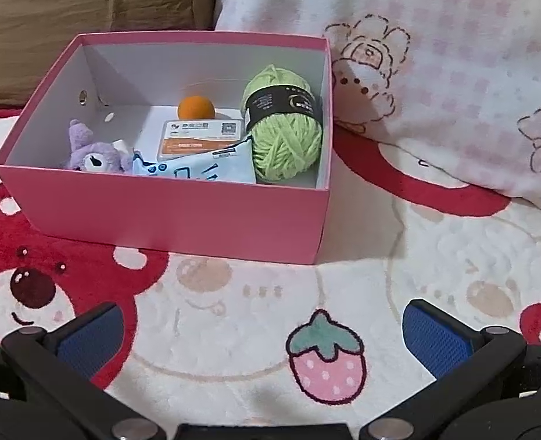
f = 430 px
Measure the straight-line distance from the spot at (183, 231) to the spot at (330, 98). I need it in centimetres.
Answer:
16.8 cm
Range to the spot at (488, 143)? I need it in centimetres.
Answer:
40.4 cm
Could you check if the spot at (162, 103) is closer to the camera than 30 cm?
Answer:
nope
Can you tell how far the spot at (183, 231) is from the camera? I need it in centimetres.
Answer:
36.0 cm
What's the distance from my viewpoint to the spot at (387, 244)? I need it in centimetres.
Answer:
39.4 cm
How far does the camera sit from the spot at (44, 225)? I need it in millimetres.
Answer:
380 mm
